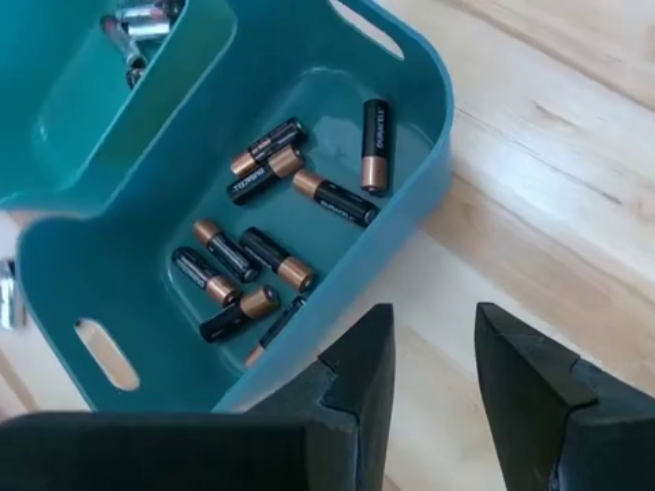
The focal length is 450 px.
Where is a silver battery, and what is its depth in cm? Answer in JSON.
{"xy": [8, 299], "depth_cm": 31.9}
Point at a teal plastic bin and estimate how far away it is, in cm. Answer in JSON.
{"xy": [299, 67], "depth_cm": 26.4}
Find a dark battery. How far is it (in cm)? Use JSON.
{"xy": [354, 209], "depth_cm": 23.6}
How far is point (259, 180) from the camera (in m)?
0.259
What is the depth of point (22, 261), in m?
0.214
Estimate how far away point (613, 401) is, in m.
0.061
